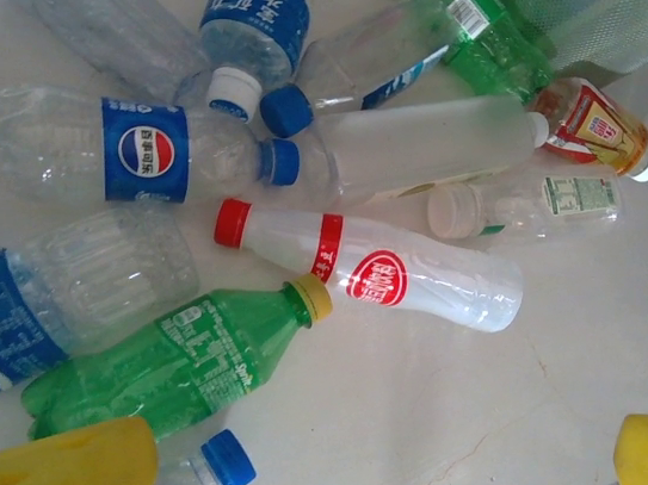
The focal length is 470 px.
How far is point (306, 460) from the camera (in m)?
0.30
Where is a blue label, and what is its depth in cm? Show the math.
Pixel: (146, 142)
Opposite edges: (146, 105), (146, 198)
Size in the image = 198 − 105 = 93 px
True size ≈ 5.0 cm
Depth = focal length × true size / size in the image = 470 × 5.0 / 93 = 25.3 cm
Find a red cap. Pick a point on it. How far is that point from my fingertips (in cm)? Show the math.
Where the fingertips would meet: at (384, 440), depth ≈ 9.4 cm
Red cap: at (234, 212), depth ≈ 28.4 cm
Ahead = object depth − fingertip depth = 28.4 − 9.4 = 19.0 cm
Right of the fingertips ≈ -8.8 cm
Down from the fingertips ≈ -6.7 cm
Distance = √(ahead² + right² + down²) = √(19.0² + (-8.8)² + (-6.7)²) = 22.0 cm
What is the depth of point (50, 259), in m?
0.22
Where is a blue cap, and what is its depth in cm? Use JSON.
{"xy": [226, 456], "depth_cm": 24.6}
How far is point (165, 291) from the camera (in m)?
0.24
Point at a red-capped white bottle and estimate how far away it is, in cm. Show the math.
Pixel: (380, 263)
Opposite edges: (218, 221), (520, 300)
Size in the image = √((520 − 218)² + (300 − 221)²) = 312 px
True size ≈ 20.0 cm
Depth = focal length × true size / size in the image = 470 × 20.0 / 312 = 30.1 cm
